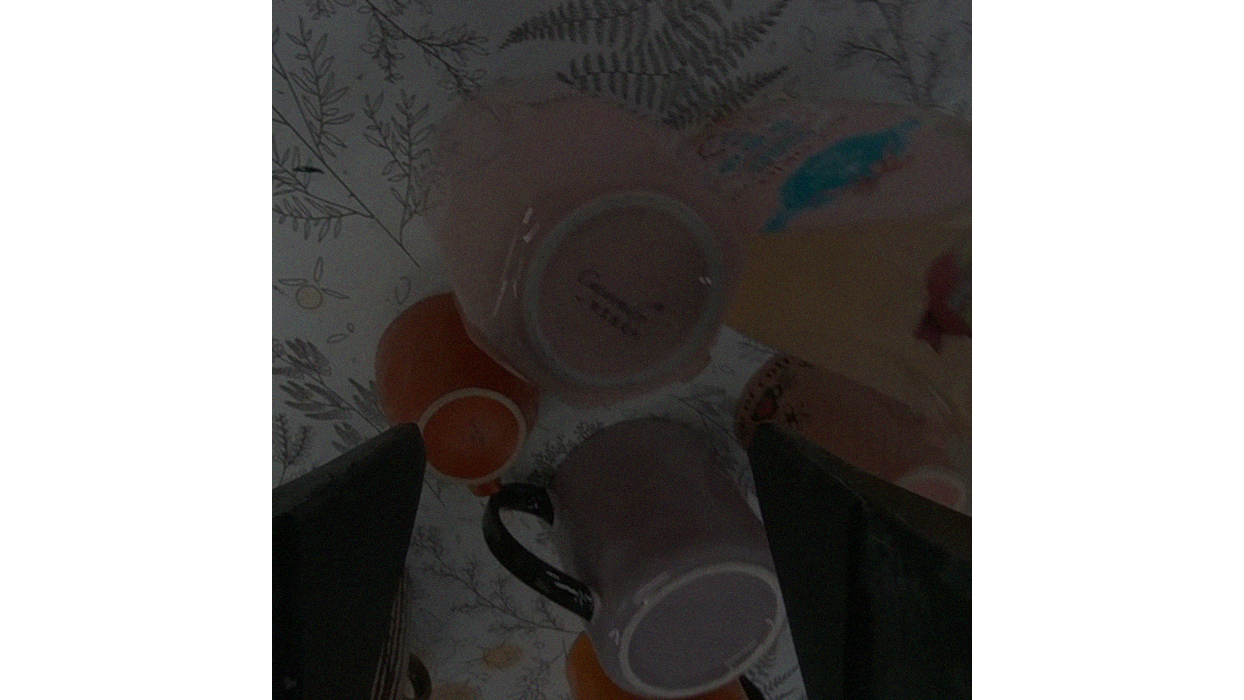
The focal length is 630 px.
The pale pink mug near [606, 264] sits 41 mm from the gripper's fingertips.
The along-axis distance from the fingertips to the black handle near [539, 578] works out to 8 mm.
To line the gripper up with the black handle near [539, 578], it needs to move 18 mm to the left.
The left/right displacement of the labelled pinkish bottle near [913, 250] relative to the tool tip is 68 mm to the right.
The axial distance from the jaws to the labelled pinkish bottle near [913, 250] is 19 mm.
